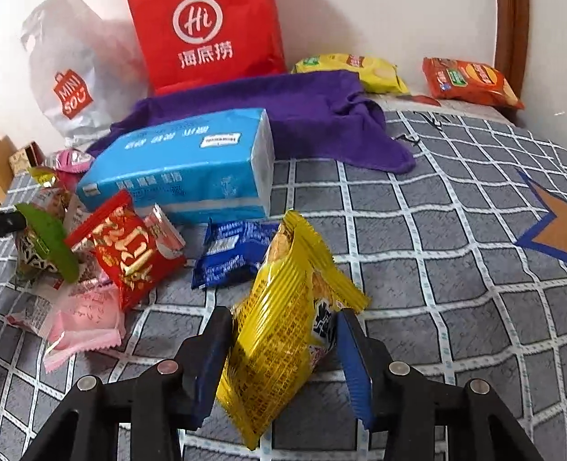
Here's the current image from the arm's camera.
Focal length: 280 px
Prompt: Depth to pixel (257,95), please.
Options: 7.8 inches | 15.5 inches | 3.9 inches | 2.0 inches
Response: 15.5 inches

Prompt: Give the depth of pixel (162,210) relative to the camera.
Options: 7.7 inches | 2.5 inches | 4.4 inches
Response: 7.7 inches

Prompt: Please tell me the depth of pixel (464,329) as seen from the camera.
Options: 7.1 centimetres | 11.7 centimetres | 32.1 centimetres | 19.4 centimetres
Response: 11.7 centimetres

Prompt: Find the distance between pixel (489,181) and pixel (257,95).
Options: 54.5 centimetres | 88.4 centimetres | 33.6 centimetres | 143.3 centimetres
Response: 33.6 centimetres

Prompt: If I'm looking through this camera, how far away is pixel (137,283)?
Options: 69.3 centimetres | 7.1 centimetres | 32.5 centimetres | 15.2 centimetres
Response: 15.2 centimetres

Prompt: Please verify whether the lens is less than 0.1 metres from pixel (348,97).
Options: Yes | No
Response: No

